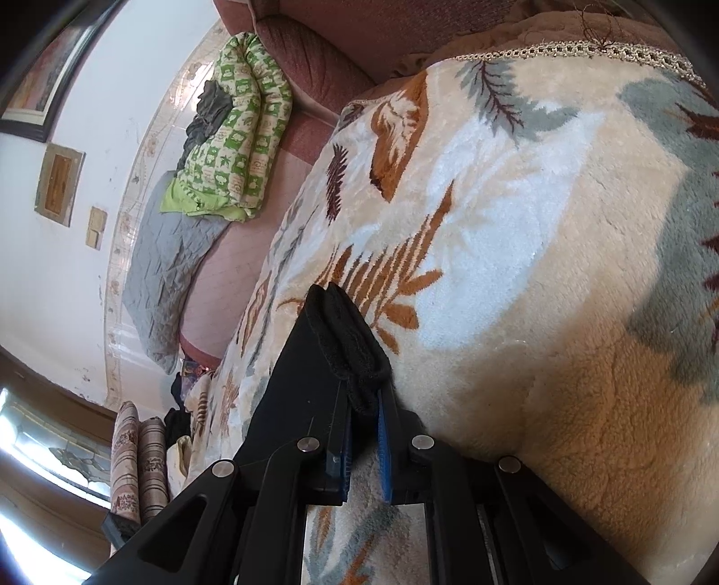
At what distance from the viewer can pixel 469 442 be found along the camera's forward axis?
3.04 inches

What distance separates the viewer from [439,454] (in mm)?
71

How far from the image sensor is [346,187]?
0.292 metres

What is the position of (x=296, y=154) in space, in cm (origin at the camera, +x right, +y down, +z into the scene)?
(-14.7, -37.1, 53.8)

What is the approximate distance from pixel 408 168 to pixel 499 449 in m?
0.189

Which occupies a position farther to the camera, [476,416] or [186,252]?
[186,252]

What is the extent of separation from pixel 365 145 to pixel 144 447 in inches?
43.04

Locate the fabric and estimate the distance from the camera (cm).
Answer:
[355, 346], 13.4 cm

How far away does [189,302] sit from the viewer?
27.45 inches

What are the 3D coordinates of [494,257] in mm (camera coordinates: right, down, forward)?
(49, -22, 91)

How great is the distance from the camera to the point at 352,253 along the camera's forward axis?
0.676 feet

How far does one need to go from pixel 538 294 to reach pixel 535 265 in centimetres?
1.0

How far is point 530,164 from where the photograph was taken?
0.280 feet

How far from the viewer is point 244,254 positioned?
25.14 inches

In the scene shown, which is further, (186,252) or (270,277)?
(186,252)

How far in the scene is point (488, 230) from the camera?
0.322ft

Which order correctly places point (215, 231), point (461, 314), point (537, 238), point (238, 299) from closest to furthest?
point (537, 238) → point (461, 314) → point (215, 231) → point (238, 299)

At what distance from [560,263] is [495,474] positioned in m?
0.064
